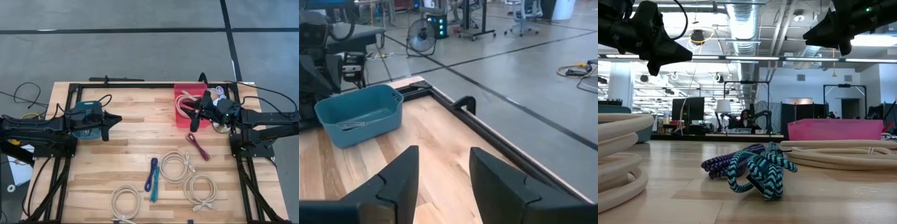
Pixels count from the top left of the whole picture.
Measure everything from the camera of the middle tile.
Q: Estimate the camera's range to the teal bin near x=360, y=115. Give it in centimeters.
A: That's 62.4 centimeters.
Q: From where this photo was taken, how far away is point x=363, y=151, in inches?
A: Maybe 19.7 inches.
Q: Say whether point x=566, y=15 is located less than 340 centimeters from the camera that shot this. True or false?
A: False.
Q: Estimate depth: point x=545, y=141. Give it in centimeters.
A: It's roughly 199.2 centimeters from the lens.
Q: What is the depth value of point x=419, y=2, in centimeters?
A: The depth is 525.8 centimeters.
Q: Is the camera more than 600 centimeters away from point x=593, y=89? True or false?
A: False.
